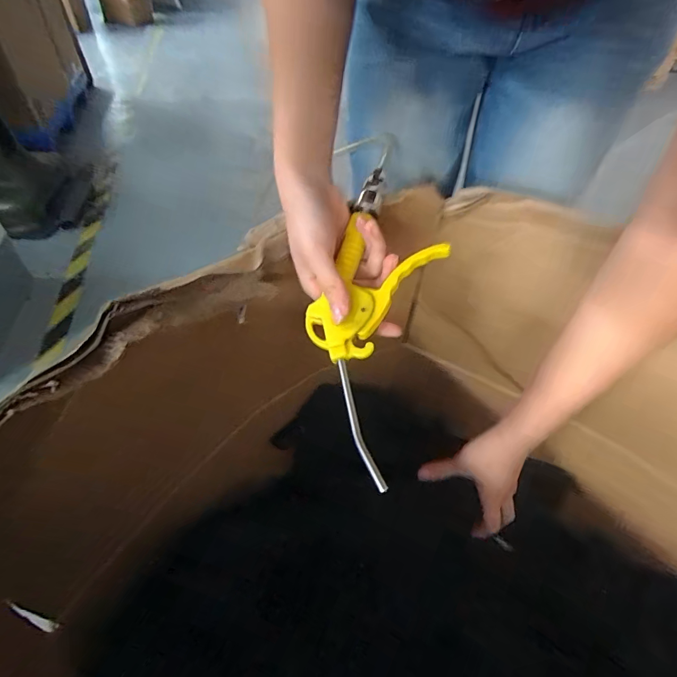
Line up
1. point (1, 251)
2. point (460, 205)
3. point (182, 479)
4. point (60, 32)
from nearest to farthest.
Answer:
point (460, 205) → point (182, 479) → point (1, 251) → point (60, 32)

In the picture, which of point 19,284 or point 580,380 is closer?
point 580,380

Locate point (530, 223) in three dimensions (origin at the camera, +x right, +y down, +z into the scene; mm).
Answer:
(185, -110, 384)

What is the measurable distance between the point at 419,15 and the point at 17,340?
1.133 meters

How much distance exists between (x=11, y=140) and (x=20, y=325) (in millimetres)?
758

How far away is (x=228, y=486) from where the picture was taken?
18.80 inches

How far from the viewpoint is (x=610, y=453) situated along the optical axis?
1.688 feet

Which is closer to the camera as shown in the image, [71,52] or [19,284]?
[19,284]

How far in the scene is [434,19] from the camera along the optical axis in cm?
38.9

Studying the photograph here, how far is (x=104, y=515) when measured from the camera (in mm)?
363

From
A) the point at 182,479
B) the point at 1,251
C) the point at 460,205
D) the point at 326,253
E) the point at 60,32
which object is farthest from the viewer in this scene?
the point at 60,32

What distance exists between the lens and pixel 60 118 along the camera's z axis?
1.707 m

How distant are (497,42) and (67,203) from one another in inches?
64.91

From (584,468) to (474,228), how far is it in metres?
0.372

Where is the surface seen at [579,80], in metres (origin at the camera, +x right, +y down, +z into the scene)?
(0.226, -0.242, 0.374)

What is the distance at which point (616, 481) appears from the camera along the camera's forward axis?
0.521 meters

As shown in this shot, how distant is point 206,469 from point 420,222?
1.170 feet

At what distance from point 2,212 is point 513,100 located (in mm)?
1379

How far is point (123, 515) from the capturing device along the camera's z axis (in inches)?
14.92

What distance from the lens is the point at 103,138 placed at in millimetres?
2000

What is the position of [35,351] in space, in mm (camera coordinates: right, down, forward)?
(-801, 34, 1054)

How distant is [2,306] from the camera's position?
3.281 ft

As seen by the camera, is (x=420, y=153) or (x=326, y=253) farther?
(x=420, y=153)
